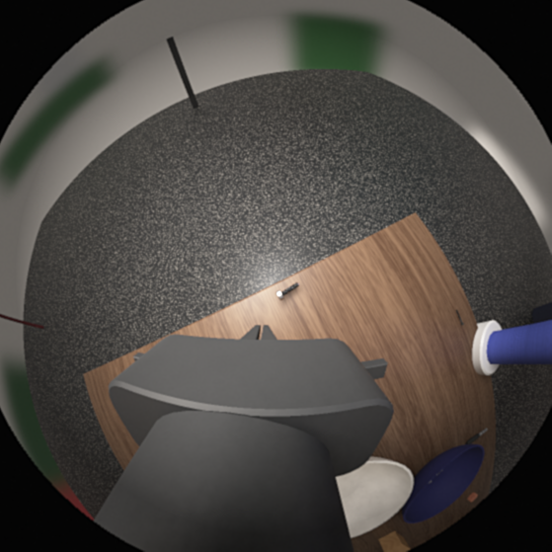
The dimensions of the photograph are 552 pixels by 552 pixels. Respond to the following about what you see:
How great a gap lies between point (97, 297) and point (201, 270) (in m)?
0.965

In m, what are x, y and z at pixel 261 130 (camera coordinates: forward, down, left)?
(1.328, -1.274, 0.129)

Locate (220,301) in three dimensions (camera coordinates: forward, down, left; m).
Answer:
(0.884, 0.124, 0.266)

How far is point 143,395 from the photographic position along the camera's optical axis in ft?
0.106

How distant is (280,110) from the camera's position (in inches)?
57.71

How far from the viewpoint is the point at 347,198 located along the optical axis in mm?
1011

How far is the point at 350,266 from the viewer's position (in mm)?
225

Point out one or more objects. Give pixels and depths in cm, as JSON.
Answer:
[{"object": "bolt", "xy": [286, 290], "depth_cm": 21.4}]

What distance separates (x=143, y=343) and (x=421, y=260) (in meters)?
1.209

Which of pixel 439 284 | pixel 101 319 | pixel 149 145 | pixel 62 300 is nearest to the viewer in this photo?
pixel 439 284

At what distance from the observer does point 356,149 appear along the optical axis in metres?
1.166

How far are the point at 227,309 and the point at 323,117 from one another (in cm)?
203.8

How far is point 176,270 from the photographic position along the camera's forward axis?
37.83 inches

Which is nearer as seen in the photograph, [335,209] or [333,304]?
[333,304]

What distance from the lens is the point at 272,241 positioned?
959 mm

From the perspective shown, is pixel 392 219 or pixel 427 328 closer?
pixel 427 328

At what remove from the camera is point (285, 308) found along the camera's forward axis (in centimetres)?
21.6

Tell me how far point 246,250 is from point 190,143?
139.8cm
